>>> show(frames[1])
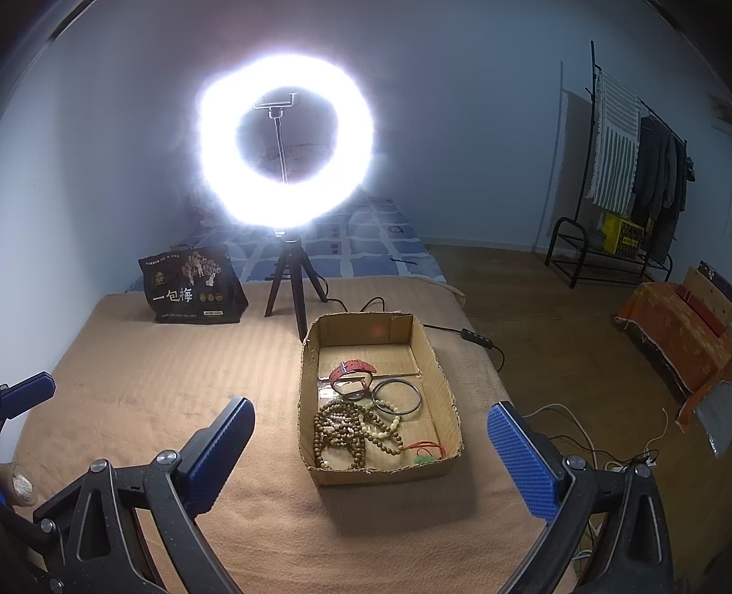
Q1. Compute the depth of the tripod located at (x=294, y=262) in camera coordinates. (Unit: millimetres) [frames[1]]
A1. approx. 469 mm

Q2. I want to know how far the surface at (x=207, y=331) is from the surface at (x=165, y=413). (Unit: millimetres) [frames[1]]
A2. approx. 207 mm

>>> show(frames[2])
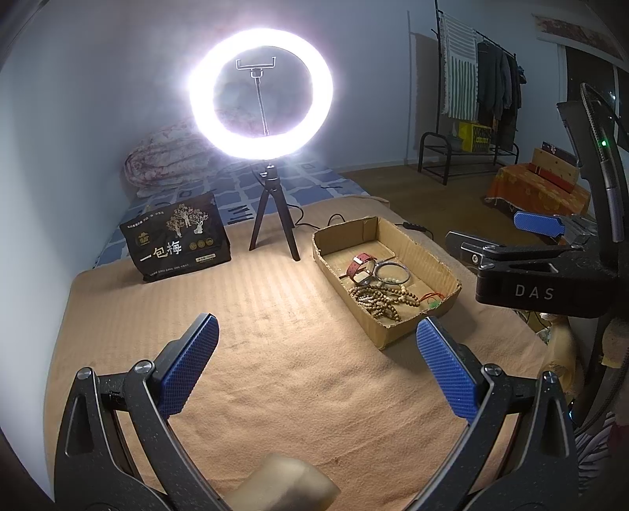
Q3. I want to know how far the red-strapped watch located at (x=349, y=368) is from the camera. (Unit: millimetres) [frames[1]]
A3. approx. 361 mm

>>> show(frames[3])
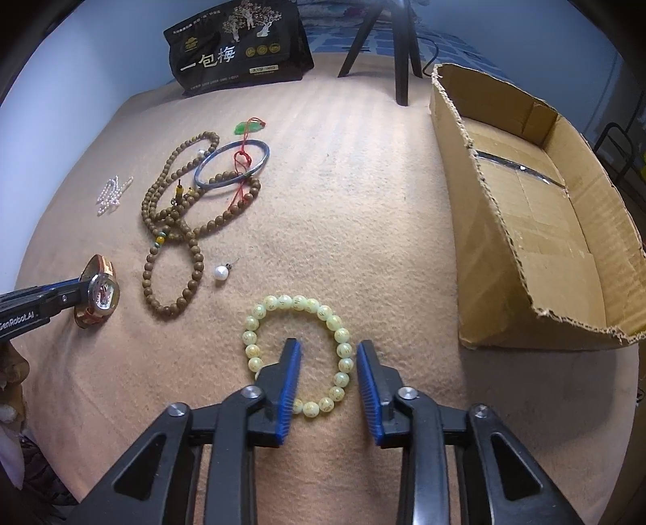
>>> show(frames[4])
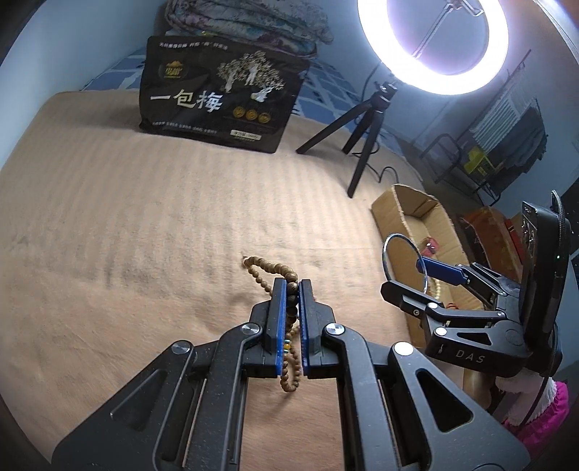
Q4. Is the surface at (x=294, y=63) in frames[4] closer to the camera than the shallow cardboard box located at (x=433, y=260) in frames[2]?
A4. yep

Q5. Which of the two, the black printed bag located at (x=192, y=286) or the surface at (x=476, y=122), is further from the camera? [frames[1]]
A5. the surface at (x=476, y=122)

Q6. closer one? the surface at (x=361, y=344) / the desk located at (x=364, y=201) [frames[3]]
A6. the surface at (x=361, y=344)

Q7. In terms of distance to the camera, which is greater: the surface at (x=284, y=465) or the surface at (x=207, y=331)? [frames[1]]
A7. the surface at (x=207, y=331)

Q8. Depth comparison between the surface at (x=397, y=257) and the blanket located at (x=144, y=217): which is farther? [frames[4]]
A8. the surface at (x=397, y=257)

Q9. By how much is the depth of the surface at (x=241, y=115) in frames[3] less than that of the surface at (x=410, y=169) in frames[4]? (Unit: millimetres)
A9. 365 mm

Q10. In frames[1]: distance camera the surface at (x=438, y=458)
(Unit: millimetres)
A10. approx. 303 mm

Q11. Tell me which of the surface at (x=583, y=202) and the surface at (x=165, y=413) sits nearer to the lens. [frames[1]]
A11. the surface at (x=165, y=413)

